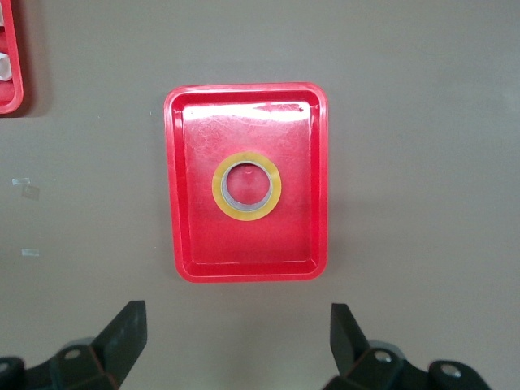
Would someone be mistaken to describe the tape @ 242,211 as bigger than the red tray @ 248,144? yes
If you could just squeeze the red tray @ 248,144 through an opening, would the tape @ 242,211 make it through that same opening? yes
